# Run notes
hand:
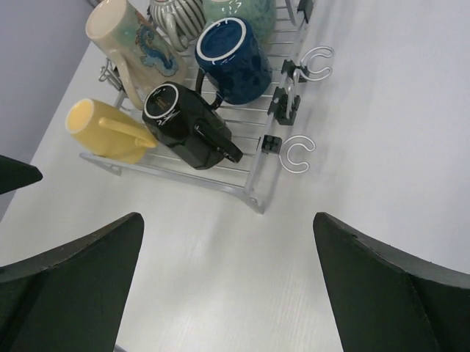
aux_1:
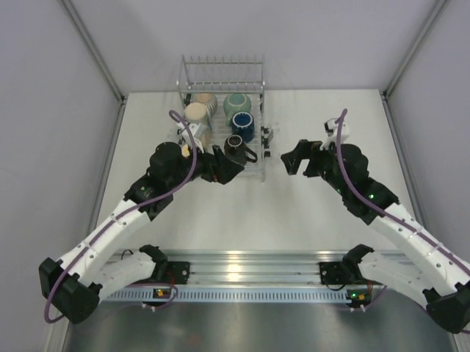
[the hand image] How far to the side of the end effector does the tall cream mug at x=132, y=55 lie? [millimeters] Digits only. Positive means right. -143
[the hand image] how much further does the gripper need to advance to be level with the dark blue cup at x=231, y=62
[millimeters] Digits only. 261
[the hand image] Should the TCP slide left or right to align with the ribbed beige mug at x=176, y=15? left
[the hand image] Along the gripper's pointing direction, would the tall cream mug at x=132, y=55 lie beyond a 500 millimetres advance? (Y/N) N
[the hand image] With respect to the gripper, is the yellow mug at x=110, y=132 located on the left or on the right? left
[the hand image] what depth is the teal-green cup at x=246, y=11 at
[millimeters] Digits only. 388
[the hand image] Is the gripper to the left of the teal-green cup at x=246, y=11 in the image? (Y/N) Y
